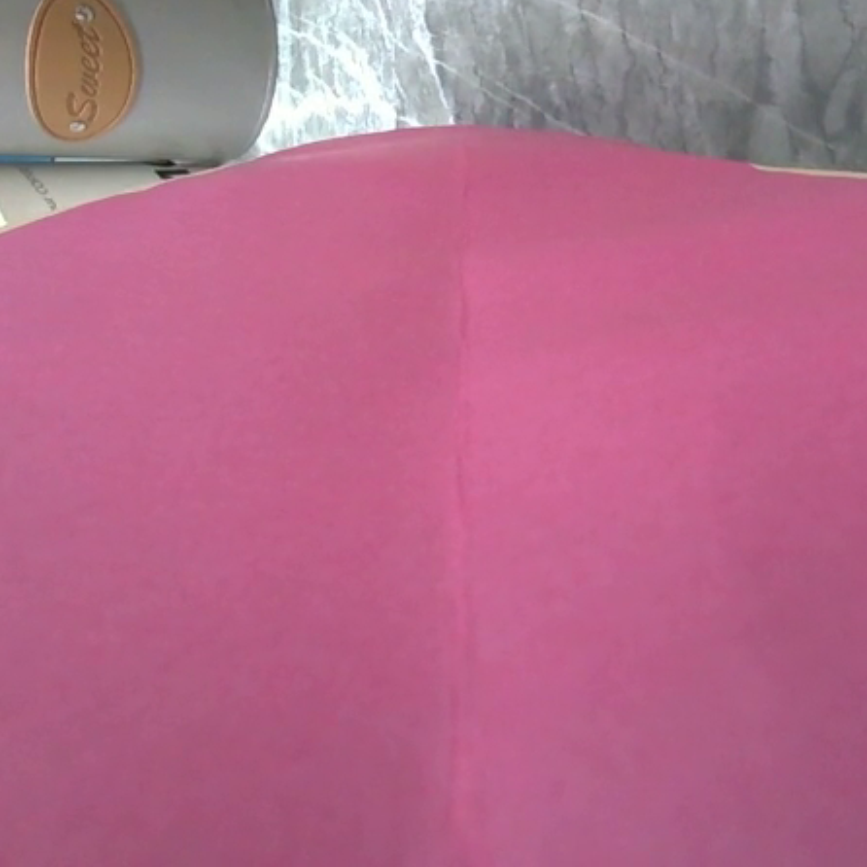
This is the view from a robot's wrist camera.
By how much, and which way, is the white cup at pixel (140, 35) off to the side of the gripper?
14.0 cm to the left
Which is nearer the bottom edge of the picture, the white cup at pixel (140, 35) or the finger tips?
the finger tips
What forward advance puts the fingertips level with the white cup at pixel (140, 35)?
around 21.5 cm
